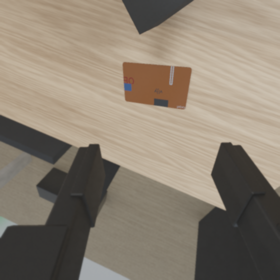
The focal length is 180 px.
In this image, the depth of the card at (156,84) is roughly 226 millimetres.
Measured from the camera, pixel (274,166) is 243 millimetres away.
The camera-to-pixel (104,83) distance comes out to 250 millimetres.
